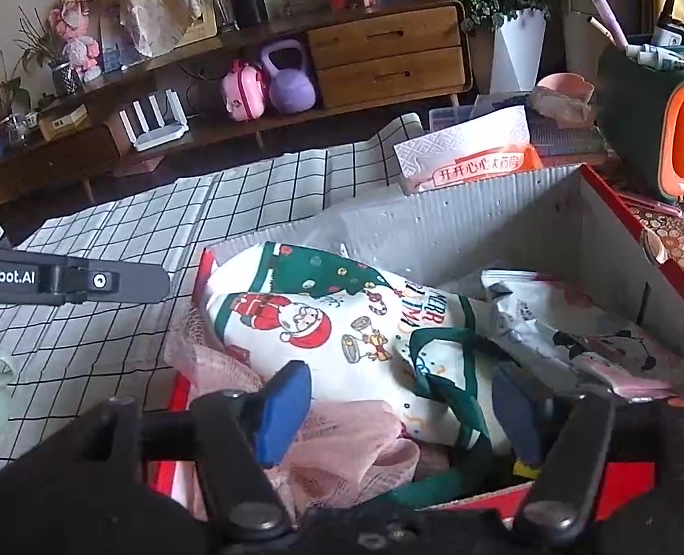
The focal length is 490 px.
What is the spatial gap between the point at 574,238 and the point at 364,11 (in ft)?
4.80

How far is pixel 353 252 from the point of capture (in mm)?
352

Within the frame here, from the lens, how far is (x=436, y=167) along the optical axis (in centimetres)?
41.1

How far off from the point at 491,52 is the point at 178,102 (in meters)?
1.19

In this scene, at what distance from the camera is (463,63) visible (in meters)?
1.55

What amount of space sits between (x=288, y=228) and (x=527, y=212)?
17.0 cm

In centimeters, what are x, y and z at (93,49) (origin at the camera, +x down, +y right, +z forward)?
(-94.9, -109.9, 178.6)

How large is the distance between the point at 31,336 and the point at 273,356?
431mm

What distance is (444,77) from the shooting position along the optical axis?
5.201ft

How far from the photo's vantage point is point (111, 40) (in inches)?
70.11

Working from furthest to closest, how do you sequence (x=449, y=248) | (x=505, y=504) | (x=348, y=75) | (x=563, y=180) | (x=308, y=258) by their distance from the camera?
(x=348, y=75) → (x=449, y=248) → (x=563, y=180) → (x=308, y=258) → (x=505, y=504)

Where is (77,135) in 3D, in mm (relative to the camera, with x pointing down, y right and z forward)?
(-548, -1076, 1743)

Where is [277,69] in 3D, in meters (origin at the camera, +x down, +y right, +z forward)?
(-0.732, -0.245, 1.654)

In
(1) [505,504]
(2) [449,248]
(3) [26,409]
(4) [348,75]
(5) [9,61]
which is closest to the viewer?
(1) [505,504]

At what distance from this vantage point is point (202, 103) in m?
1.97

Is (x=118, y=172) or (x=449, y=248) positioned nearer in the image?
(x=449, y=248)

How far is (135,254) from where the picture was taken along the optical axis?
0.58m

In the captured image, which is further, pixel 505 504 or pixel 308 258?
pixel 308 258

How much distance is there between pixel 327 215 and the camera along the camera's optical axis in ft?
1.10

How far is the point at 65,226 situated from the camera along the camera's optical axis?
2.306ft

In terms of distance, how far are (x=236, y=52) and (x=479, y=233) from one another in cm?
161.6

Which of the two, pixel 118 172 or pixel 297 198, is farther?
pixel 118 172

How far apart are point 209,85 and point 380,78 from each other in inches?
30.43
